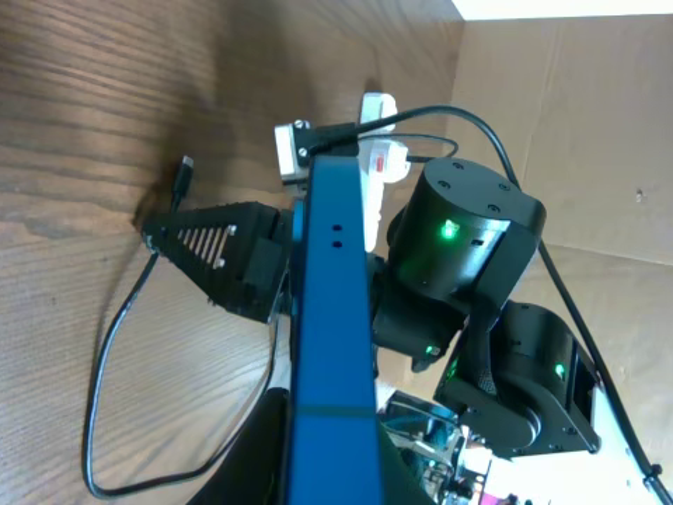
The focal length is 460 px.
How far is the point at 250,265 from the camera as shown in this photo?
264 millimetres

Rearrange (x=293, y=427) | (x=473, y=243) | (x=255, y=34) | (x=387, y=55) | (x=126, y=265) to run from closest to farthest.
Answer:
(x=293, y=427) < (x=473, y=243) < (x=126, y=265) < (x=255, y=34) < (x=387, y=55)

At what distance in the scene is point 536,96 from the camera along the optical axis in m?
0.85

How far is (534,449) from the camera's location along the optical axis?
264 millimetres

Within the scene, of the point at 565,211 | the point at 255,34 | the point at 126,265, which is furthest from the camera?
the point at 565,211

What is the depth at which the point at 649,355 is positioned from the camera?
830mm

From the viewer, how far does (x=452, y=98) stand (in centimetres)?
93.2

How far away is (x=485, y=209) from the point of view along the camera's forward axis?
0.23 meters

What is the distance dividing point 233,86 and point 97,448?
0.926 feet

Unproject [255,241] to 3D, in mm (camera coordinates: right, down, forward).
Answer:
(-48, -6, 267)

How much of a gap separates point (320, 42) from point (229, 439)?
409 millimetres

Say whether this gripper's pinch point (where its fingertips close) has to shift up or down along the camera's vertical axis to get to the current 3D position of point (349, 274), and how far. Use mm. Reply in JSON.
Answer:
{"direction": "up", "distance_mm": 30}

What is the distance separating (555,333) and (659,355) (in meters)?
0.70

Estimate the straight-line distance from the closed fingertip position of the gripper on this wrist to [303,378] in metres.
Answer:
0.03

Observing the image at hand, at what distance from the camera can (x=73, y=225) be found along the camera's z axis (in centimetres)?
25.7

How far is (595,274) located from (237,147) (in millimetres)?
747

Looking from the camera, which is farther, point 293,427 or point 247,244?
point 247,244

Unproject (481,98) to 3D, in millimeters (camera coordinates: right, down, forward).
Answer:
(283, -301, 902)

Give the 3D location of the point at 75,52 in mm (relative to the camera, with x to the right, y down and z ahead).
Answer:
(-140, -107, 236)

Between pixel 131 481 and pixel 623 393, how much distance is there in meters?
0.87

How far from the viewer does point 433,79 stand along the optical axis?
2.658ft

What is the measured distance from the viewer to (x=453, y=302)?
254 mm

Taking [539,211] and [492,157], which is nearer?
[539,211]

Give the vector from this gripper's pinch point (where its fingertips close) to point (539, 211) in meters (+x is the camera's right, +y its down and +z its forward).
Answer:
(0.115, -0.056, 0.158)

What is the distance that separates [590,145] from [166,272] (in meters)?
0.79

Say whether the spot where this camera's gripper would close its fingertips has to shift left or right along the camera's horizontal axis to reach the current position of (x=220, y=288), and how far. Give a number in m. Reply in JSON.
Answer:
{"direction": "left", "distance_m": 0.066}

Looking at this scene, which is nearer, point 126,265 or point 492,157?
point 126,265
